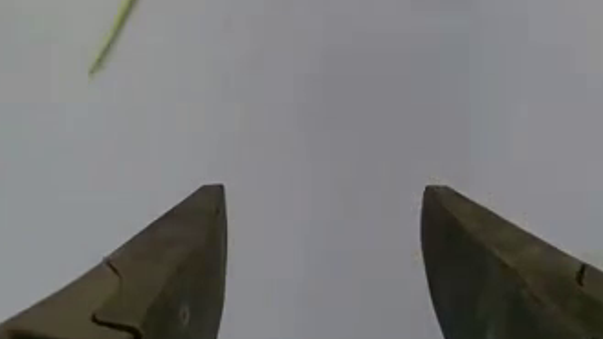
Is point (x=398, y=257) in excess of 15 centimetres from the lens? Yes
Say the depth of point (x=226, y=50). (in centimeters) 34.1 centimetres
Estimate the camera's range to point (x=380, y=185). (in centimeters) 28.6 centimetres
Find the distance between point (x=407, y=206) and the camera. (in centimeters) 28.0 centimetres
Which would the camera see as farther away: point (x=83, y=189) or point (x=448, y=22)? Point (x=448, y=22)
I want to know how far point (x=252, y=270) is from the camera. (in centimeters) 26.6 centimetres
